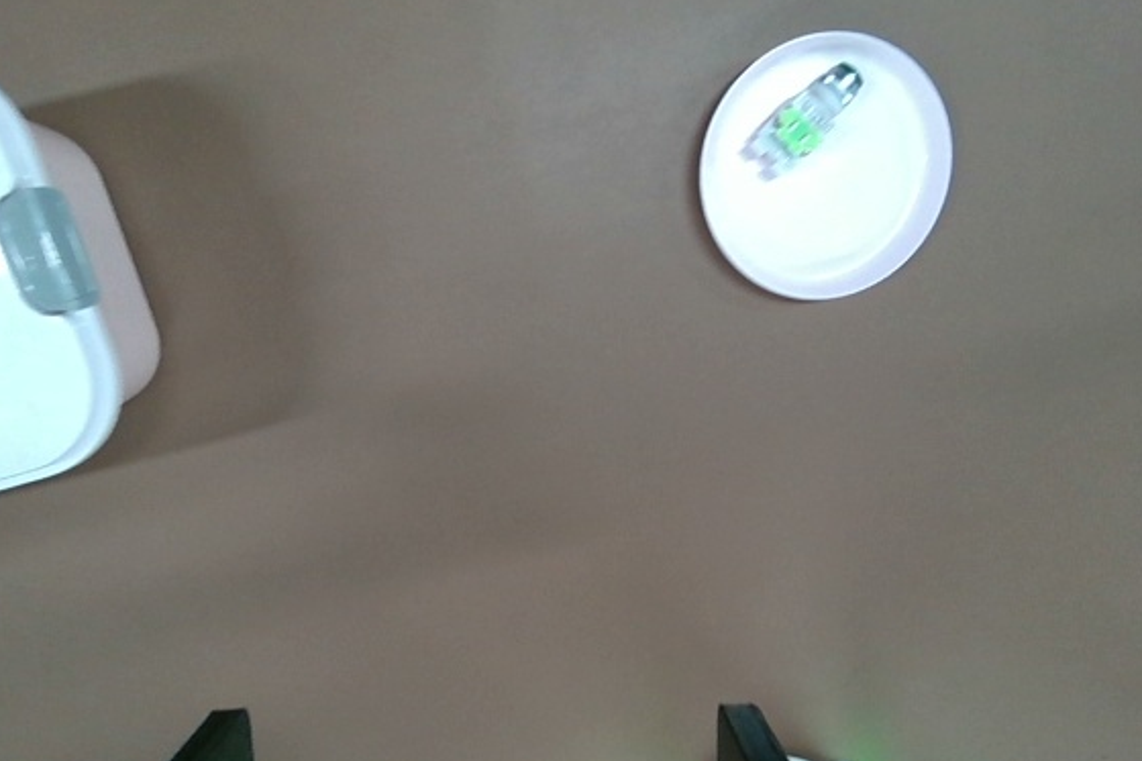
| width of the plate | 187 mm. |
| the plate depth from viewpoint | 592 mm. |
